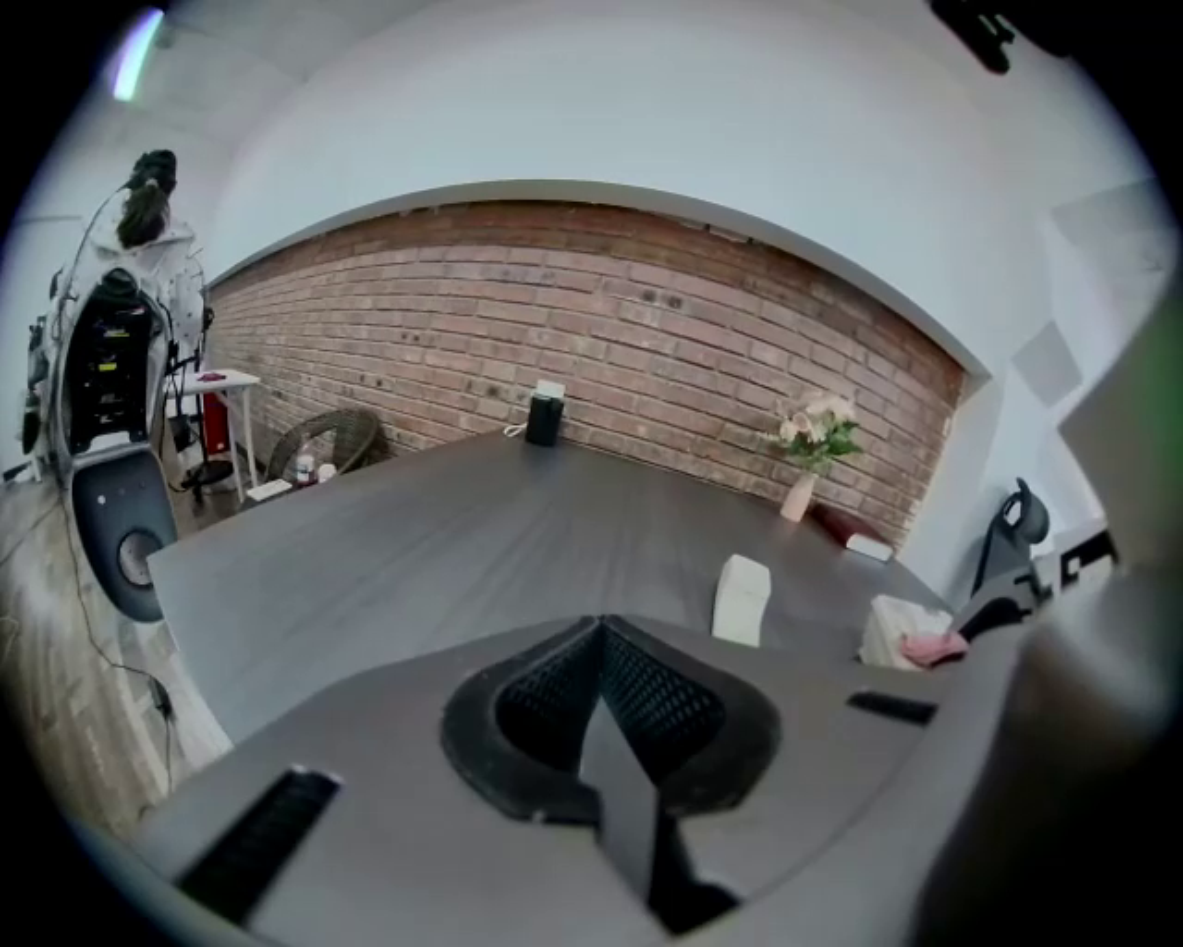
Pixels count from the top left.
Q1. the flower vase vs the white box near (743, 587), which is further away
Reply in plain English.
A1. the flower vase

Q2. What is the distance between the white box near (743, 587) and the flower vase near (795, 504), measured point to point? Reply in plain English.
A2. Roughly 52.5 centimetres in a straight line.

